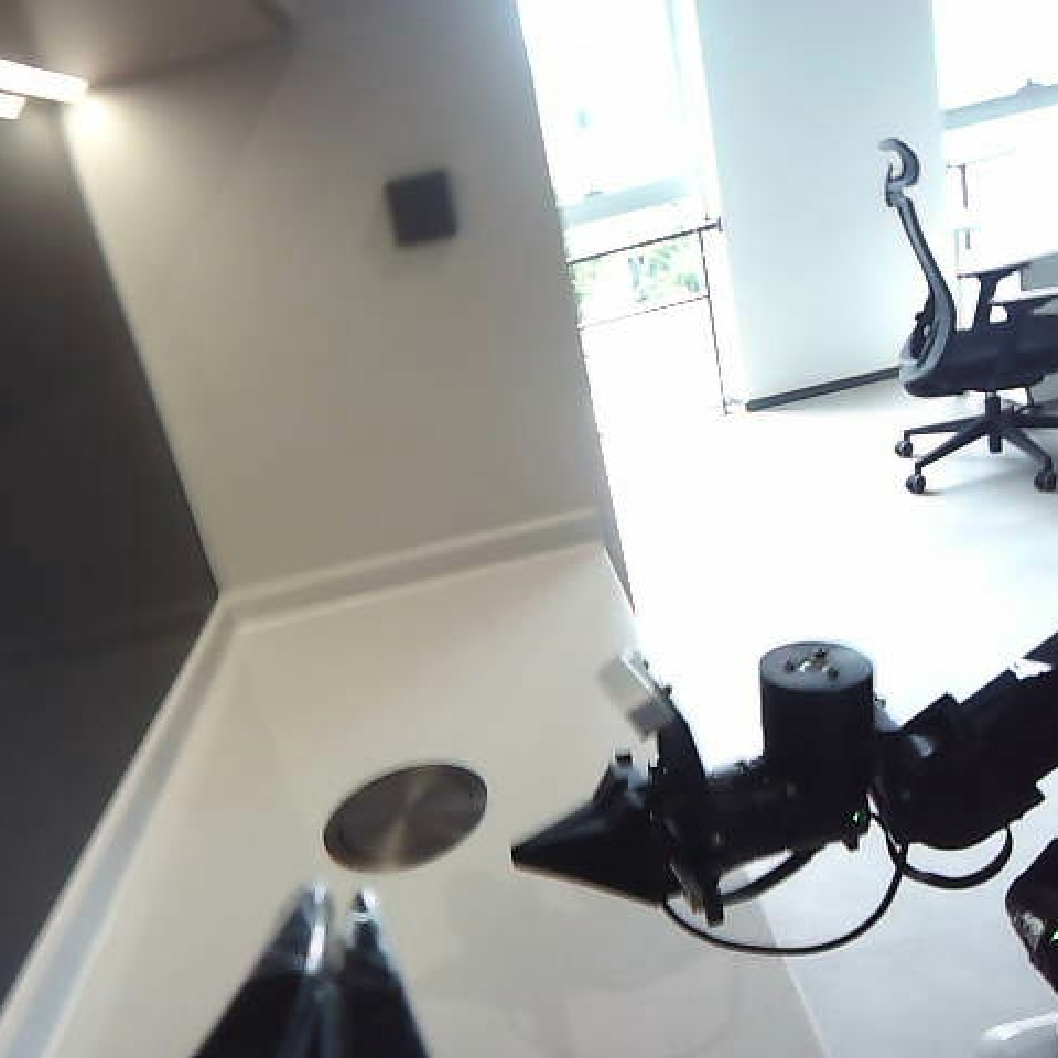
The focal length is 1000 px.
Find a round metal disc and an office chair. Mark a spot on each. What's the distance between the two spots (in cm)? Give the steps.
Round metal disc: at (404, 814), depth ~ 98.4 cm
Office chair: at (990, 331), depth ~ 303.2 cm
Gap in the image plane ~ 191.9 cm
Depth gap = 303.2 - 98.4 = 204.8 cm
Straight-line distance = sqrt(gap in the image plane**2 + depth gap**2) = sqrt(191.9**2 + 204.8**2) = 280.7 cm
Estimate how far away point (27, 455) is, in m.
1.032
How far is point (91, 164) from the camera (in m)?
1.320
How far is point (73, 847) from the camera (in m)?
0.952
